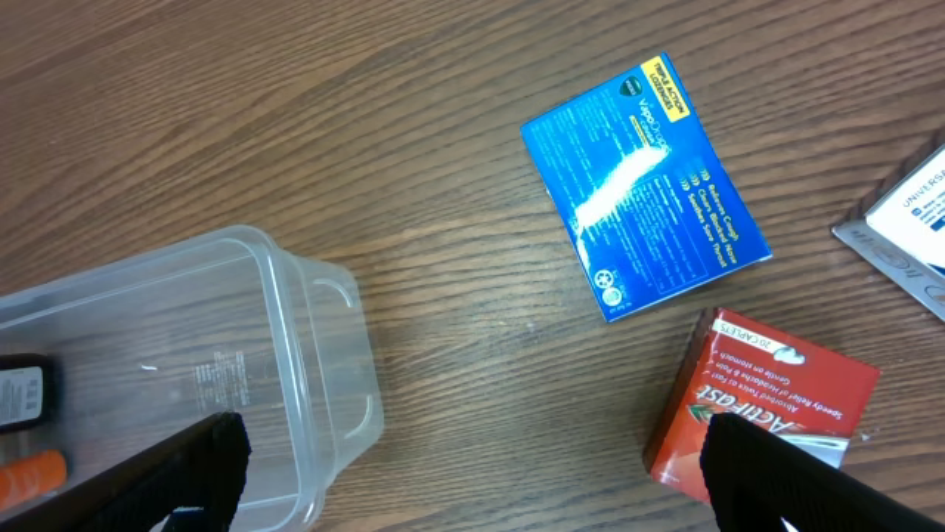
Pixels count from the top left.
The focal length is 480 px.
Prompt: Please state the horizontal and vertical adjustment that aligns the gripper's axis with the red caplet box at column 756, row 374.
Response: 0.130 m to the right / 0.064 m down.

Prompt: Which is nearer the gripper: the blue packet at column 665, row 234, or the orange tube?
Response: The blue packet.

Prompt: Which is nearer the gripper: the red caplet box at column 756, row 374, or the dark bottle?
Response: The red caplet box.

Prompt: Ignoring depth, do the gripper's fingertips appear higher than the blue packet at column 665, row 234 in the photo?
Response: No.

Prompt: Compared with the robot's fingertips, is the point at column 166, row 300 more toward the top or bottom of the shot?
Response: Top.

